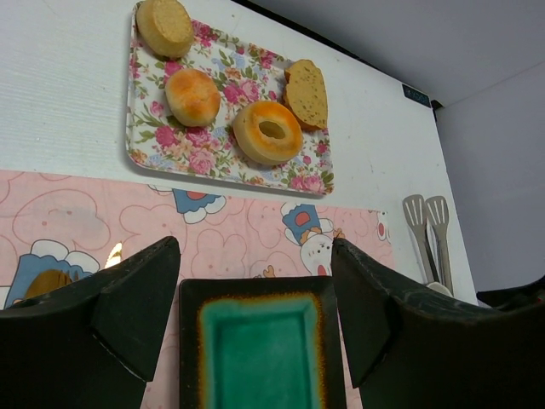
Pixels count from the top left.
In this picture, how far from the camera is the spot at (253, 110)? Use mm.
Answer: About 409 millimetres
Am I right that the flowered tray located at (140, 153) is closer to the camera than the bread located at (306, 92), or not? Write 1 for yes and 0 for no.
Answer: 1
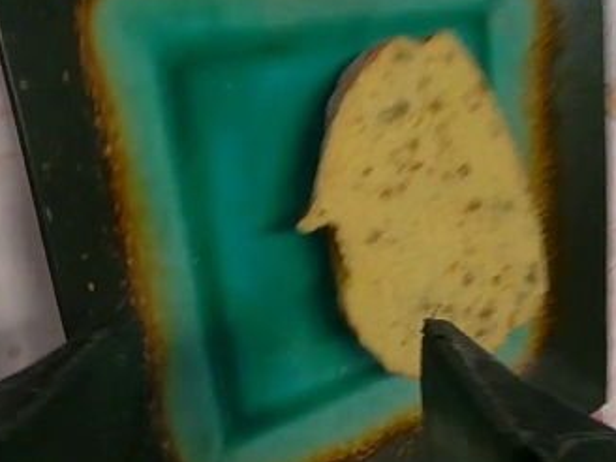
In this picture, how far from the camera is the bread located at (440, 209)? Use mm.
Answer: About 228 millimetres
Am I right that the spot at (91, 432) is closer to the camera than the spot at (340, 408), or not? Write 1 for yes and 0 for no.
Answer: 1
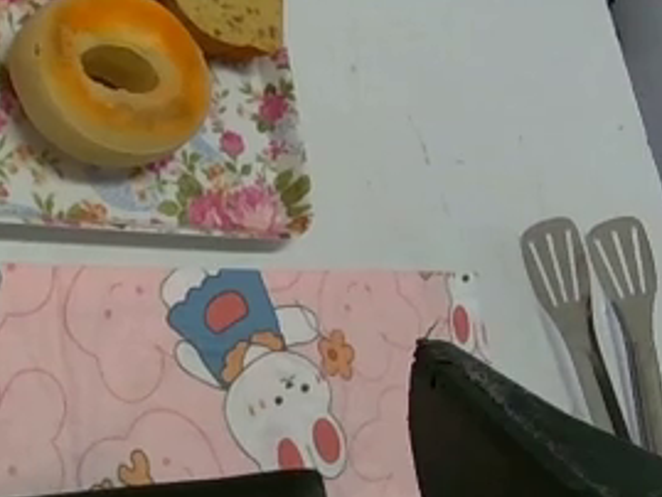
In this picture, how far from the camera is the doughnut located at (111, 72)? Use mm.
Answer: About 437 millimetres
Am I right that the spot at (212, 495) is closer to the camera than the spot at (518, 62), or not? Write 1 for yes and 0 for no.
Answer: 1
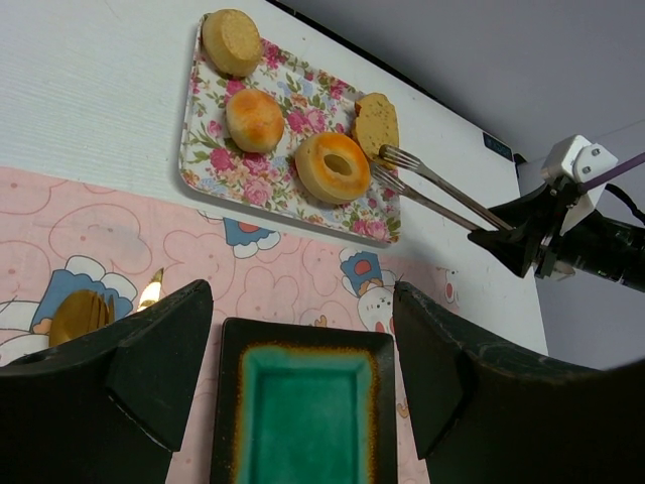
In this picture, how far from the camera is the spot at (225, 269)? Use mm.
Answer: About 376 millimetres
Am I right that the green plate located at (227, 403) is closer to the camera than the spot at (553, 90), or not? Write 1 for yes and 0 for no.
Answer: 1
